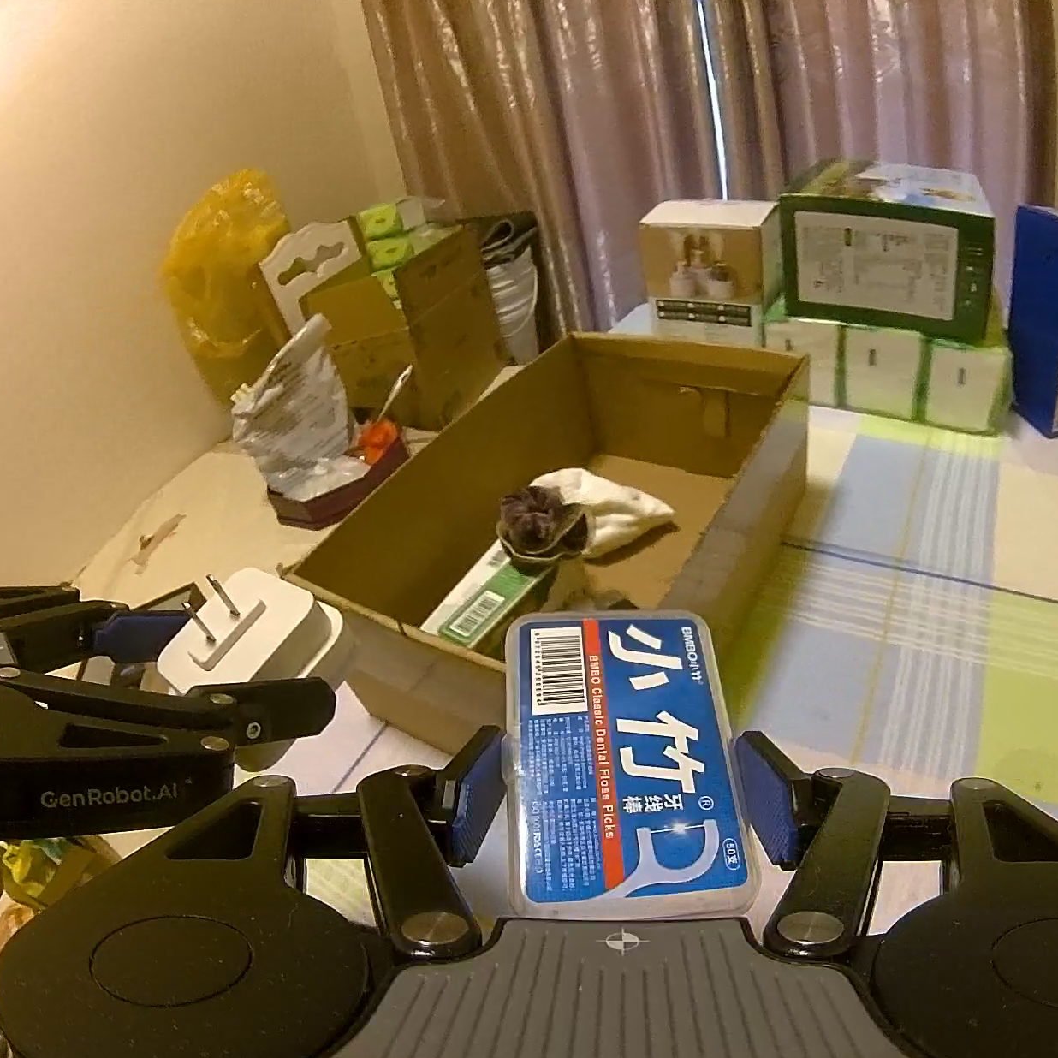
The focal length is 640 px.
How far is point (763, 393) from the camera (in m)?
0.482
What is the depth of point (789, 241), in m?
0.524
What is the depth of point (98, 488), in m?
1.197
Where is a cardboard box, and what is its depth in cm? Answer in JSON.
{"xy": [706, 428], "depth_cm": 53.2}
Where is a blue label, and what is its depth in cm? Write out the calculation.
Position in the image: (625, 787)
Edge pixels: (519, 763), (724, 748)
Span in pixels = sqrt((724 - 519)**2 + (763 - 748)**2) = 206 px
Physical span ~ 4.3 cm
Distance from the camera = focal length * physical span / span in pixels = 640 * 4.3 / 206 = 13.4 cm
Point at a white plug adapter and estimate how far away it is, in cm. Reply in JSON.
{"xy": [259, 629], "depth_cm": 18.5}
